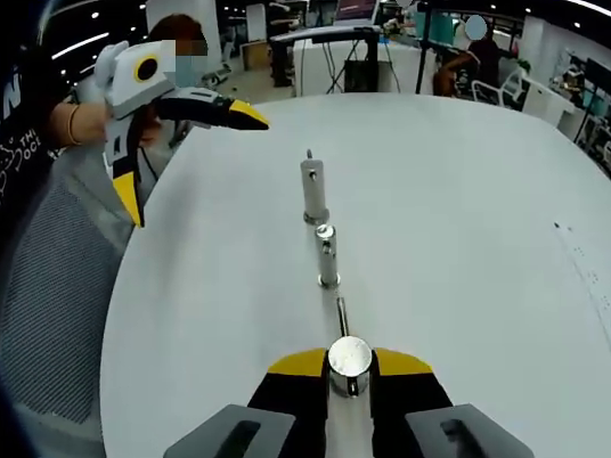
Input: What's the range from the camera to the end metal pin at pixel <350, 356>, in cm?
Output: 10.4 cm
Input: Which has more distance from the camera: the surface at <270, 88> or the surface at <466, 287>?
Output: The surface at <270, 88>
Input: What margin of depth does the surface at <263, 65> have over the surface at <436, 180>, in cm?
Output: 369.0 cm
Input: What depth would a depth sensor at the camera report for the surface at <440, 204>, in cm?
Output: 24.2 cm
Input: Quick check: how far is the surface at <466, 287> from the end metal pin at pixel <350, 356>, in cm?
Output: 13.8 cm
